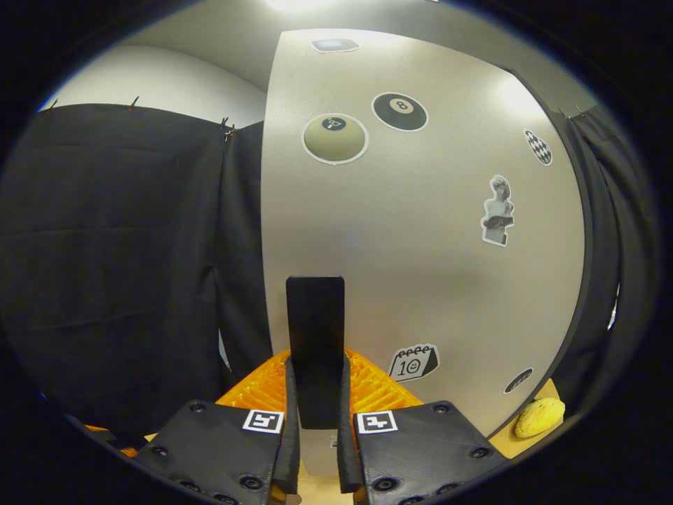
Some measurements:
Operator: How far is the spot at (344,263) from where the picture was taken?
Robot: The depth is 6.0 inches.
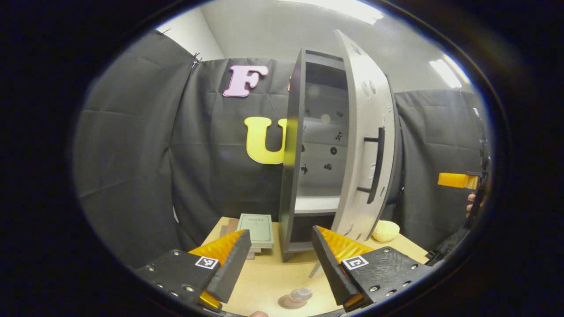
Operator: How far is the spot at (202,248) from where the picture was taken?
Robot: The depth is 3.4 inches.
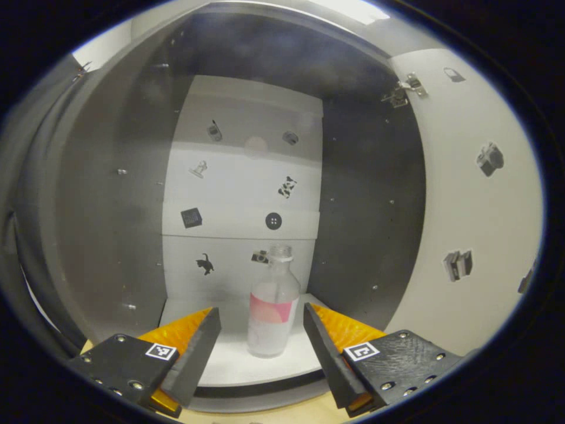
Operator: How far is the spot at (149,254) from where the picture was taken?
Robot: The depth is 9.7 inches.
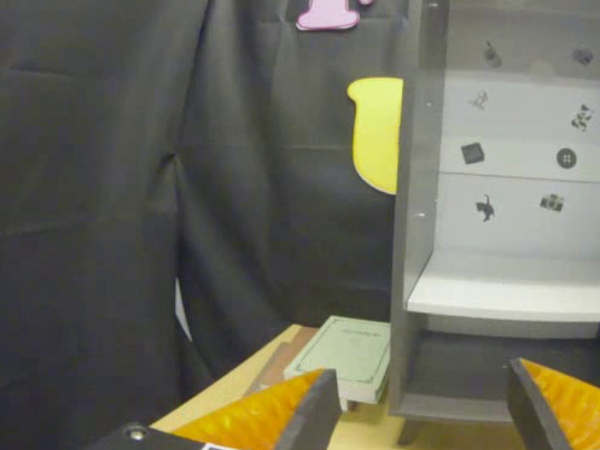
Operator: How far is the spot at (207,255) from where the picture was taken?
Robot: The depth is 45.8 inches.
